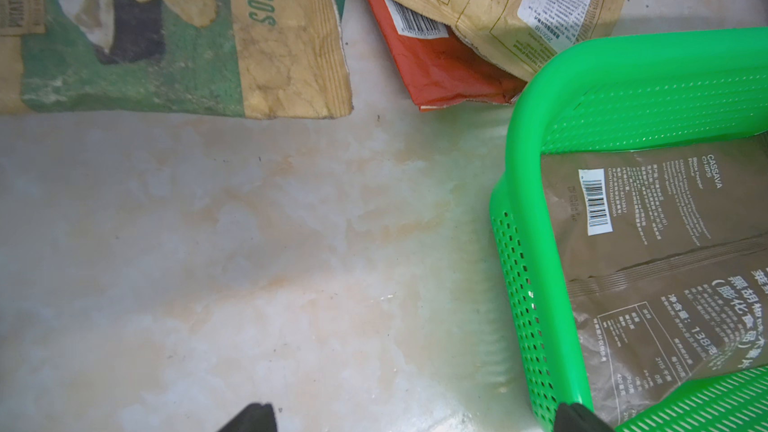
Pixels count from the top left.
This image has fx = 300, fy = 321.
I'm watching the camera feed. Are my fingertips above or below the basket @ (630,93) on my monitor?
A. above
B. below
B.
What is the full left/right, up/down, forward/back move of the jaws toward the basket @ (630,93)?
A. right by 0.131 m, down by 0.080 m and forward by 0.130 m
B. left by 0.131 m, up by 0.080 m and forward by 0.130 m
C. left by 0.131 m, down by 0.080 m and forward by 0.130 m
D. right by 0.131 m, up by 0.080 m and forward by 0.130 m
D.
